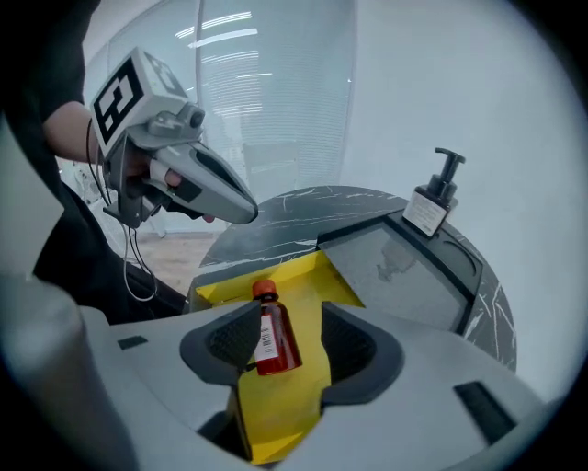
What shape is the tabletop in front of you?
The tabletop is round.
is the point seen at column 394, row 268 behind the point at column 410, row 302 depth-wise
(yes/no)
Yes.
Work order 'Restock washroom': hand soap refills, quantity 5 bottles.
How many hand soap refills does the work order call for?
The work order calls for 5 bottles of hand soap refill.
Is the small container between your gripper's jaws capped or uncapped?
Capped
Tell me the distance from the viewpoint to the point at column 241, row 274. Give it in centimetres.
It's roughly 22.3 centimetres from the lens.
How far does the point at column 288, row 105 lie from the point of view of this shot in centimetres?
Somewhere near 78.8 centimetres.
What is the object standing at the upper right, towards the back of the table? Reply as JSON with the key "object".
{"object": "pump bottle"}
